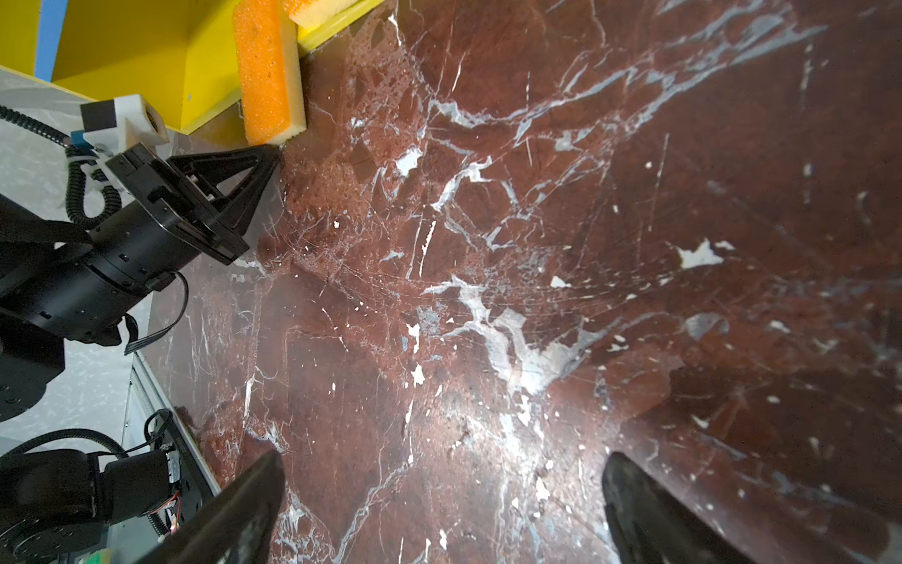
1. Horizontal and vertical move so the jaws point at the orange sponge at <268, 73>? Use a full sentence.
Depth aside, aligning with the orange sponge at <268, 73> needs a move of 14.0 cm to the left and 11.6 cm up.
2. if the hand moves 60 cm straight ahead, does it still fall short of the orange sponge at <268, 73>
No
